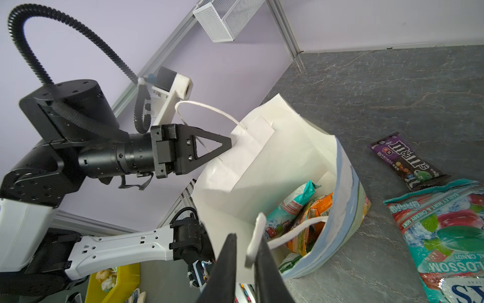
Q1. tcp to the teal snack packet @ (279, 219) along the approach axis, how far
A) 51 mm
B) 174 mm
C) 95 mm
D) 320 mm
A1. B

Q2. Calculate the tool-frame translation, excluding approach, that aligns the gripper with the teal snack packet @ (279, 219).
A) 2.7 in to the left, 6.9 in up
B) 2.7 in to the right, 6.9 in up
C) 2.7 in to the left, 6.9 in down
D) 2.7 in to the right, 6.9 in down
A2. D

